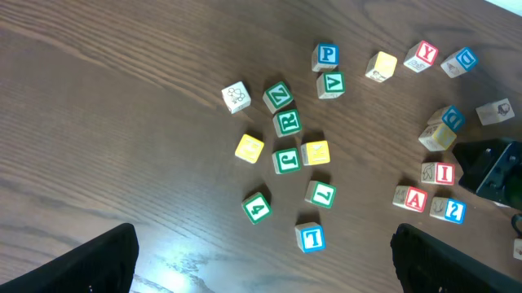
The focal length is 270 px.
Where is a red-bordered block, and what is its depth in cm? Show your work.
Pixel: (444, 171)
Edge pixels: (444, 184), (446, 164)
Size in pixels = √((446 − 444)² + (184 − 164)²) = 20 px
Physical size ≈ 2.9 cm
Distance from the camera = focal length × physical size ÷ size in pixels = 270 × 2.9 ÷ 20 = 39.1 cm
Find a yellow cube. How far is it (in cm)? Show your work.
Pixel: (250, 146)
Edge pixels: (239, 144), (260, 154)
Size in pixels = √((260 − 239)² + (154 − 144)²) = 23 px
Physical size ≈ 3.0 cm
Distance from the camera = focal length × physical size ÷ size in pixels = 270 × 3.0 ÷ 23 = 35.2 cm
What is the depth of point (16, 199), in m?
0.340
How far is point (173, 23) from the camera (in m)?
0.385
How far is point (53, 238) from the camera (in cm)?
34.1
